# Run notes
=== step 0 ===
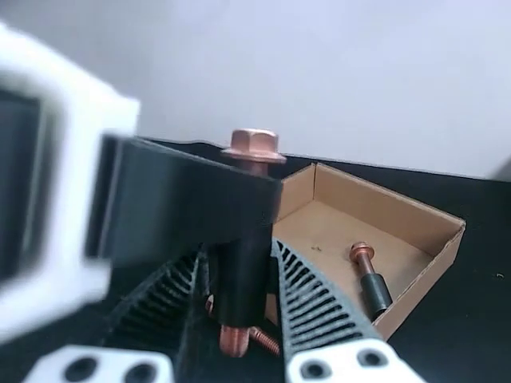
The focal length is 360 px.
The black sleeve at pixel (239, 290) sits 12 cm from the camera.
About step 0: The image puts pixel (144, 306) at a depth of 10 cm.
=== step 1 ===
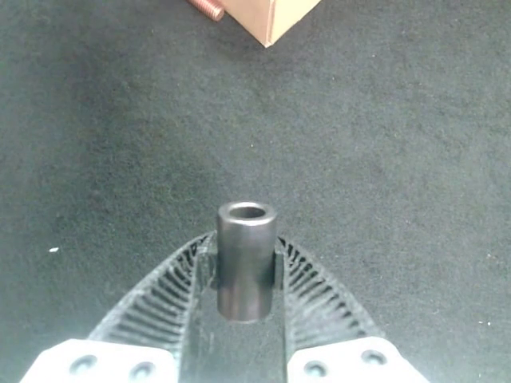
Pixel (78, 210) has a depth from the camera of 19 cm.
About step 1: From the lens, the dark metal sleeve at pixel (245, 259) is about 12 cm away.
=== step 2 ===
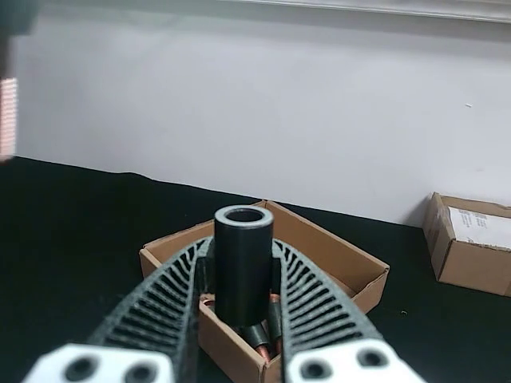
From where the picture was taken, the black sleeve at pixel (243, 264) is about 11 cm away.
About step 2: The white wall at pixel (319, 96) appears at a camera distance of 43 cm.
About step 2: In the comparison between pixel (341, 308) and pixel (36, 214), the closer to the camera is pixel (341, 308).
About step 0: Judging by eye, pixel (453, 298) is 29 cm from the camera.
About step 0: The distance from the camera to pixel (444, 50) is 38 cm.
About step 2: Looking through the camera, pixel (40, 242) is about 42 cm away.
